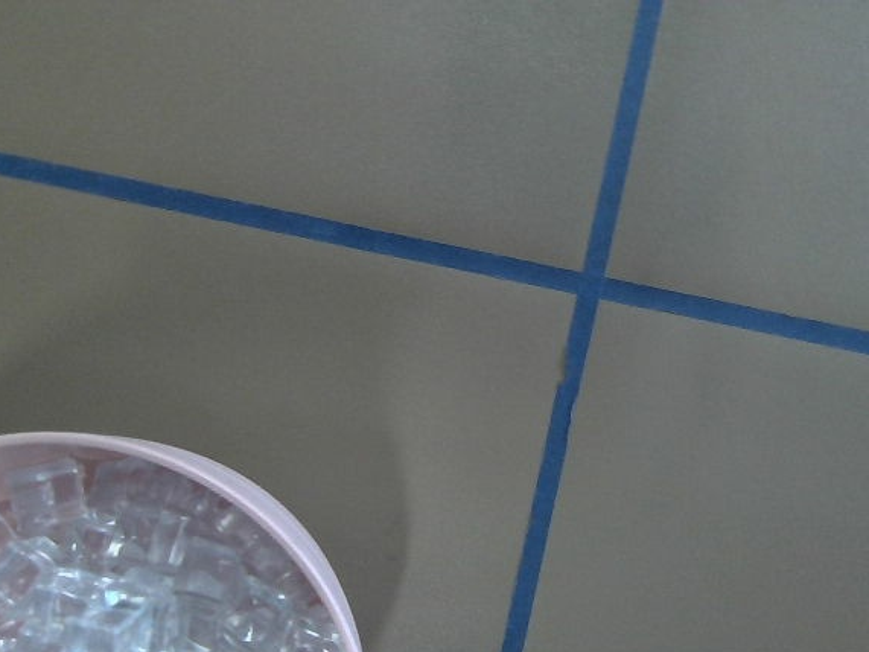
Tell me the distance between the camera and the ice at (47, 491). Roughly is fine.
27 cm.
How wide is the ice at (47, 491), so I know how far to open the claw? Roughly is fine.
3 cm.
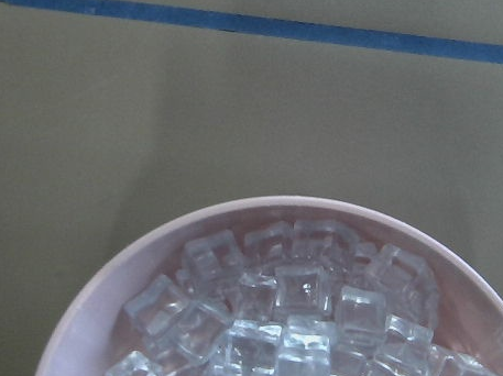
Tell me the distance between the camera and the ice at (160, 303). Roughly is fine.
24 cm.
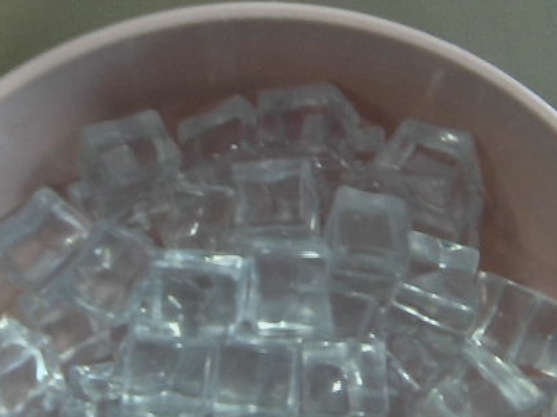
Tell me the distance between the camera and the ice at (31, 243). Roughly is fine.
18 cm.
